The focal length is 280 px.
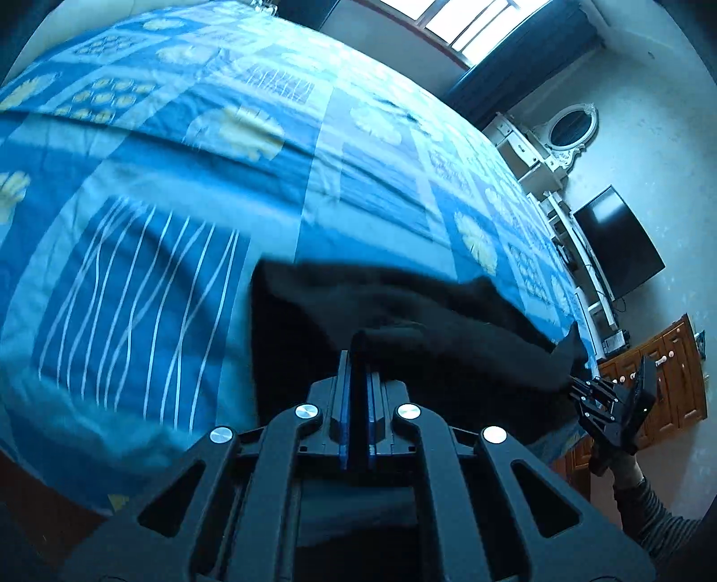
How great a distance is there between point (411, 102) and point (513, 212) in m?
0.521

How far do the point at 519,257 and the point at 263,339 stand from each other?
61.7 centimetres

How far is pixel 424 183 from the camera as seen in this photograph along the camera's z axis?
0.461 metres

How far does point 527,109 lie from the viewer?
2.324 metres

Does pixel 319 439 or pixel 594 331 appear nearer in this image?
pixel 319 439

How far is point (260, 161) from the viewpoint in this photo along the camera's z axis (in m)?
0.267

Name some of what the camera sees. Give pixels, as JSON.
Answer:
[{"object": "dark screen", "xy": [620, 249]}]

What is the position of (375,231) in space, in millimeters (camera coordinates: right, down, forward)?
(19, -67, 310)

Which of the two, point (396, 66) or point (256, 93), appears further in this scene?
point (396, 66)

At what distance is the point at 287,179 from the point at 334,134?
17.2 cm

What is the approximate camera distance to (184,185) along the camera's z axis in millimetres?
201

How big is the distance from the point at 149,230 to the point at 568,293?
1106mm

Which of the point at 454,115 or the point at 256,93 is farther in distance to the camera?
the point at 454,115

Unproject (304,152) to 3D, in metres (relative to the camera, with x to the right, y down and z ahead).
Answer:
(-0.069, -0.174, 0.317)

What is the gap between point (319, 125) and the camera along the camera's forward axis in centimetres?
37.8

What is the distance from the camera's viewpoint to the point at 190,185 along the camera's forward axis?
0.205 metres

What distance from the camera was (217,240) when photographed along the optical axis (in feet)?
0.647

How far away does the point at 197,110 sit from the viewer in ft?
0.830
